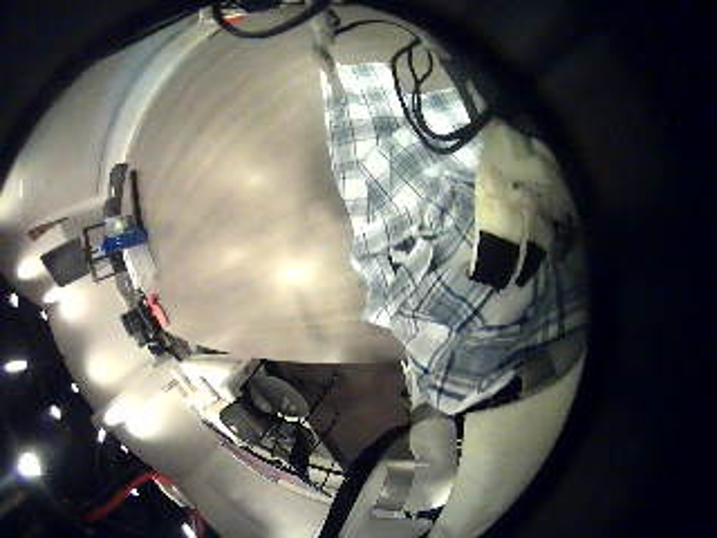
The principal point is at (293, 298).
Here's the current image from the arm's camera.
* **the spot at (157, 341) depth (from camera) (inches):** 130.8
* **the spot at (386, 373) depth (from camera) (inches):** 44.6
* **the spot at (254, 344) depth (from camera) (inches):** 18.2
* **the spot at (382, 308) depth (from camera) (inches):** 7.9
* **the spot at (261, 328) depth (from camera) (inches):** 16.5
